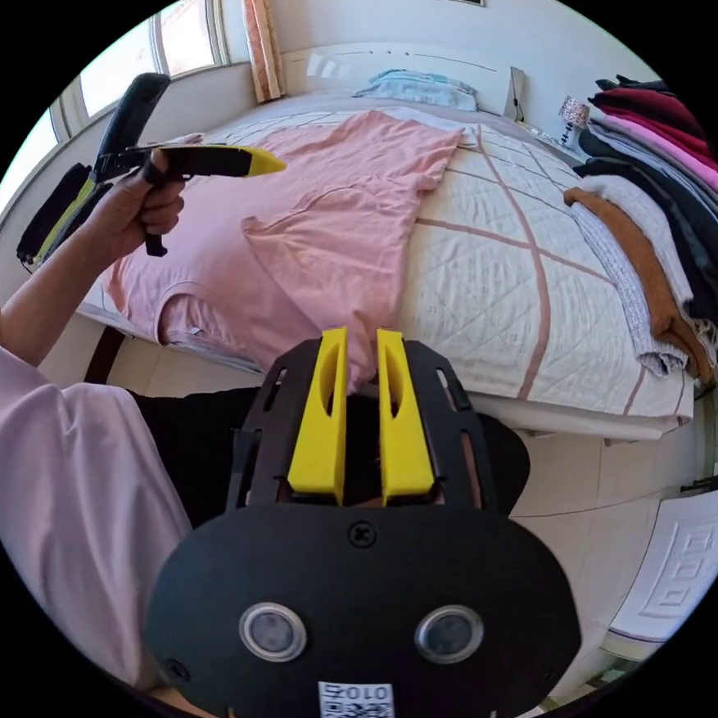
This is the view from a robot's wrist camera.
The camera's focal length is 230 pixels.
For this photo, is pixel (341, 263) or pixel (340, 173) closer to the camera?
a: pixel (340, 173)
b: pixel (341, 263)
b: pixel (341, 263)
Relative to pixel (458, 230), how far back does pixel (200, 375) sit?
a: 12.6 inches
b: 20.7 inches
b: 20.7 inches
Say whether pixel (525, 228) is located less than 4 inches from the camera that shot this.
a: No
b: Yes
a: No
